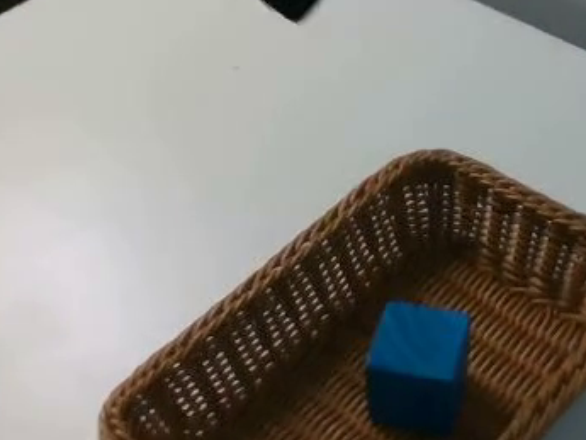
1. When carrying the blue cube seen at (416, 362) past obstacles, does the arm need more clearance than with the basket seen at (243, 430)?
No.
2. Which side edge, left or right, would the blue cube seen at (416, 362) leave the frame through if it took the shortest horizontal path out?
Right.
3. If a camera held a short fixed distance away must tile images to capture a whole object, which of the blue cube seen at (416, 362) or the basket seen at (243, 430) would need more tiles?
The basket.
